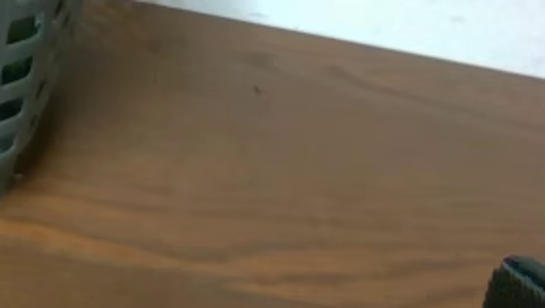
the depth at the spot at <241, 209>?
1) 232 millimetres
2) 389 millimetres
2) 389 millimetres
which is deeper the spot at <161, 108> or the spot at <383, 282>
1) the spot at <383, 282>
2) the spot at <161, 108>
2) the spot at <161, 108>
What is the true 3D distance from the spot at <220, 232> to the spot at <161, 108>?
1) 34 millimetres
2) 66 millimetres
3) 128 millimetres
3) 128 millimetres
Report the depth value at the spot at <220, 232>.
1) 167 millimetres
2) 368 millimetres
2) 368 millimetres
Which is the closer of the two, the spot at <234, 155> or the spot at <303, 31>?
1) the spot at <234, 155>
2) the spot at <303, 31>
1) the spot at <234, 155>
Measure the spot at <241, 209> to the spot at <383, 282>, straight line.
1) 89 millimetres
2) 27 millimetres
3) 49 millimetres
1) 89 millimetres
